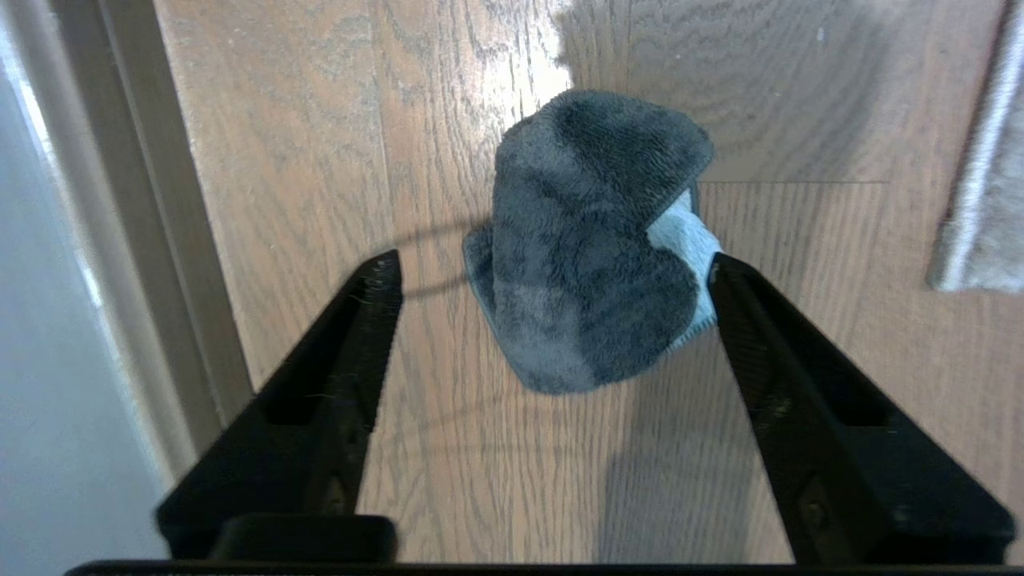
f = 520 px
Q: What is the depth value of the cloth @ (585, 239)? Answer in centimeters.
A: About 24.3 centimeters.
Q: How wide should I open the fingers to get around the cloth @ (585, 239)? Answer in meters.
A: About 0.128 meters.
